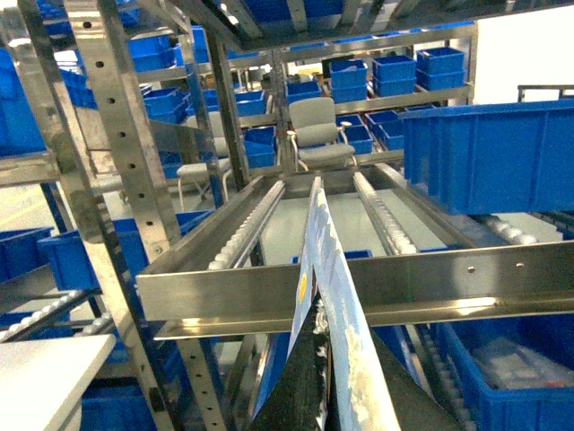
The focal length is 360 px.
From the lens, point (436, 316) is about 19.6 inches away.
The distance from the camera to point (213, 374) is 30.6 inches.
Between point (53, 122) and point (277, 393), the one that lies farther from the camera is point (53, 122).
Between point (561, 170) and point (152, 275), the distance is 25.7 inches.
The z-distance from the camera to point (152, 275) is 20.6 inches.
